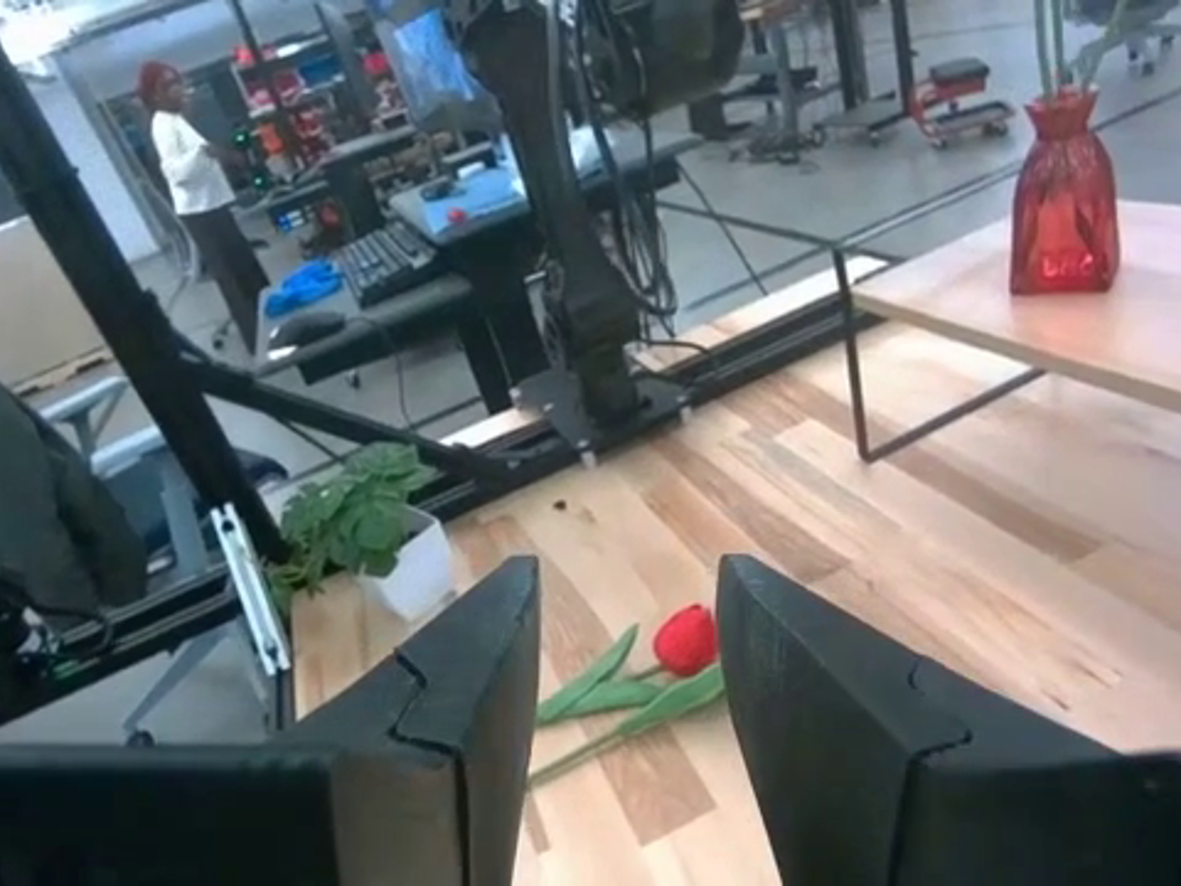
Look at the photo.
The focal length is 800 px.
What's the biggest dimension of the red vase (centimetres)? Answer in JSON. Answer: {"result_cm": 11.3}
